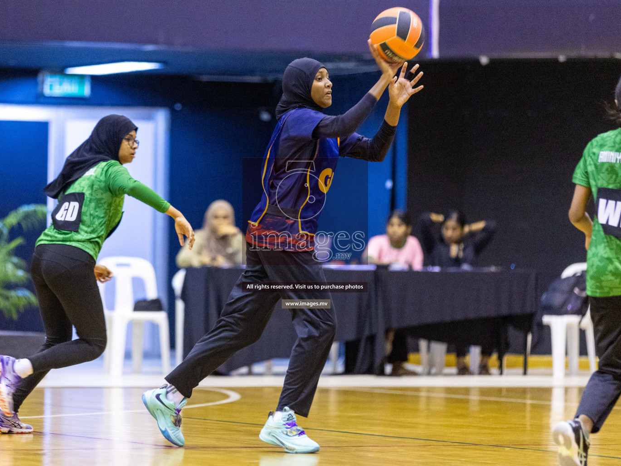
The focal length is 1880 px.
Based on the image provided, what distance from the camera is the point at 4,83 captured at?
22848mm

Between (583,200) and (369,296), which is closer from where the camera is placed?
(583,200)

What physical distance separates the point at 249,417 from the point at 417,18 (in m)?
3.05

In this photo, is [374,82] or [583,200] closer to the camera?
[583,200]

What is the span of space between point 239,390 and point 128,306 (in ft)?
13.1

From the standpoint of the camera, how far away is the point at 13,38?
1837 cm

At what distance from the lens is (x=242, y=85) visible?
2451 centimetres

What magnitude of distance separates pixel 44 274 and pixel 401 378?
854cm

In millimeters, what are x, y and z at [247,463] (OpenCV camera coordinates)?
(-232, 853, 6945)

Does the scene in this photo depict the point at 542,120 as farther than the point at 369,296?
Yes

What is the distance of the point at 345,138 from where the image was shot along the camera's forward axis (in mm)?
7918

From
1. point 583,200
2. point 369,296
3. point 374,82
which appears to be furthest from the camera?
point 374,82

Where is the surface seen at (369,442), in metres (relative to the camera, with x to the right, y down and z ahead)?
(0.26, 0.94, 8.44)

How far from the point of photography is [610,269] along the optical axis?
6.51m

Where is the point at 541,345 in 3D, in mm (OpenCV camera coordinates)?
(2580, 1254, 21024)

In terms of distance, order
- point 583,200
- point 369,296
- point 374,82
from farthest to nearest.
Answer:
point 374,82
point 369,296
point 583,200

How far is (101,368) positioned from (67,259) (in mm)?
10627

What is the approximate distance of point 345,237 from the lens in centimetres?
1223

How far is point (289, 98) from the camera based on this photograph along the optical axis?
7.77 meters

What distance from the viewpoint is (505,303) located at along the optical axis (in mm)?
17209

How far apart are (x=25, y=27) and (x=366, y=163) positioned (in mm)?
7049

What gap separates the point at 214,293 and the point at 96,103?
8.12 meters

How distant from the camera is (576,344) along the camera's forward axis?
18148 mm
